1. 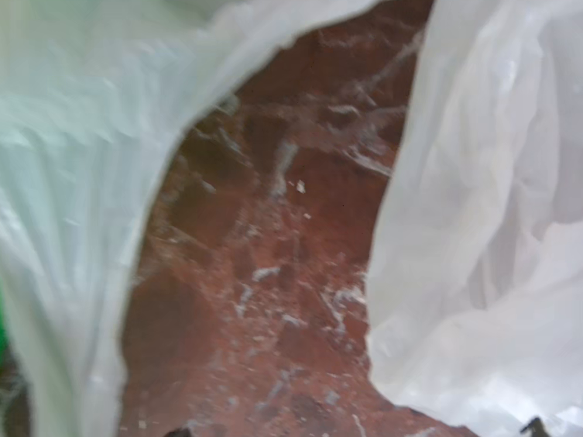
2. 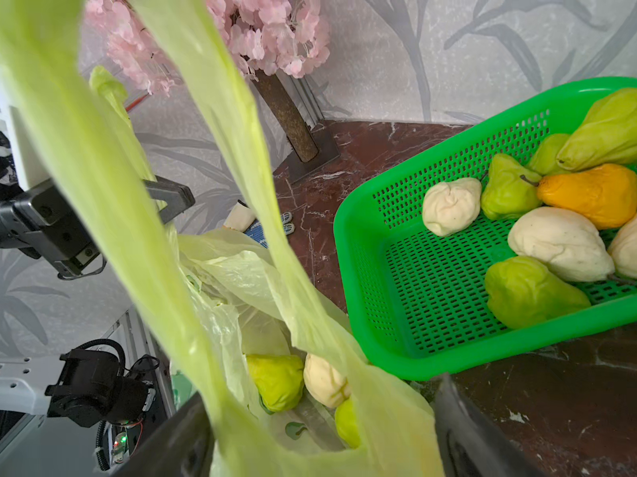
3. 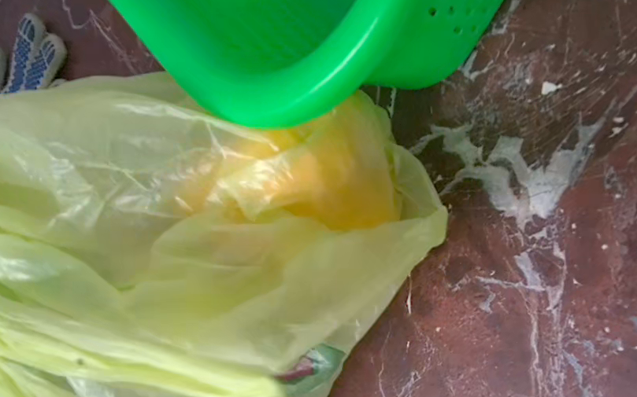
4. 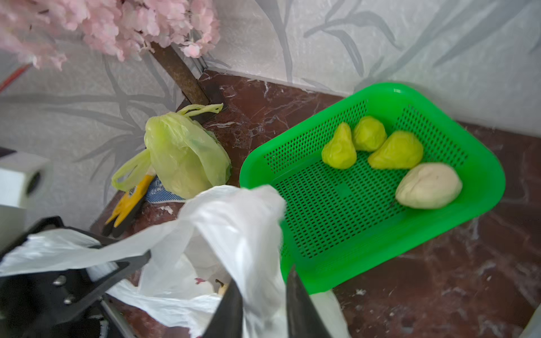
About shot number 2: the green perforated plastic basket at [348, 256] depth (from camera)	345 millimeters
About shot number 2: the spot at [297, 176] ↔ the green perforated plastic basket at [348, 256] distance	414 millimeters
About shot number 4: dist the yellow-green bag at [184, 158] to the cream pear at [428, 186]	462 millimeters
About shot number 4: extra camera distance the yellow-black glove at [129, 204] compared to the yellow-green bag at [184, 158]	105 millimeters
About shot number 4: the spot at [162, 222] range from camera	516 millimeters
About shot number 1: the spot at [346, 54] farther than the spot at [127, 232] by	99 millimeters
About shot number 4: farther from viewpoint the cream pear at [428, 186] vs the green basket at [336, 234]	the green basket
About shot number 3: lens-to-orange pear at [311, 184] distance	208 millimeters
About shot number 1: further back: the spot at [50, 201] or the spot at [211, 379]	the spot at [211, 379]
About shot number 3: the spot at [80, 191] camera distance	224 millimeters
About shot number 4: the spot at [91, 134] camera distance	564 millimeters
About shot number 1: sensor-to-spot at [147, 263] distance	233 millimeters
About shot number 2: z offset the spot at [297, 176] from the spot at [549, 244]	444 millimeters
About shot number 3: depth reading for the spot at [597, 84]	197 millimeters
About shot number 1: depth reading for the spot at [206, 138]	233 millimeters
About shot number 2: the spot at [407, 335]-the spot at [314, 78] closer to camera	the spot at [407, 335]
